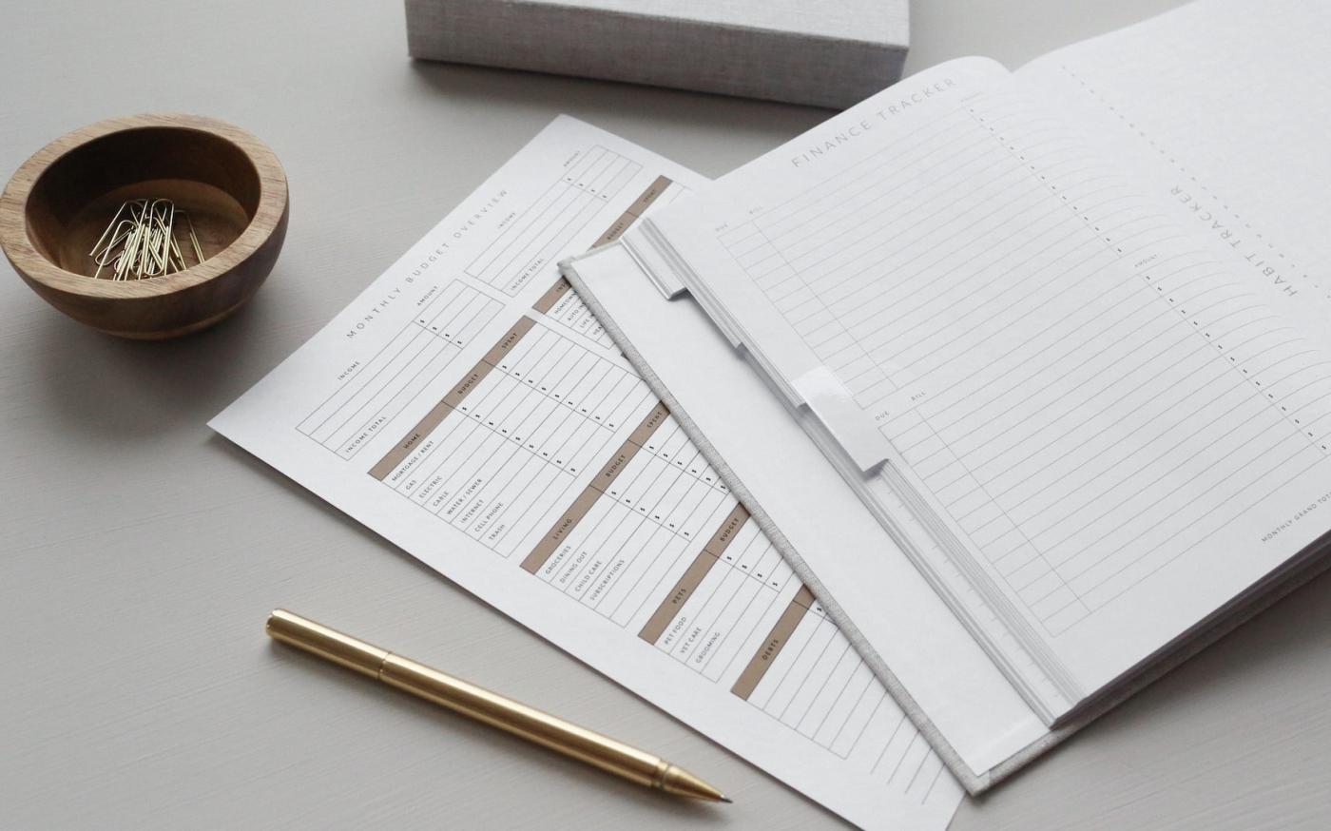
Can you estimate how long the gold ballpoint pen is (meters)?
Looks like 0.140 m.
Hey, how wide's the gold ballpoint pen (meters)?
It's about 0.008 m across.
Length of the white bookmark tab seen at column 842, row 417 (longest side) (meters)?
Around 0.037 m, longest side.
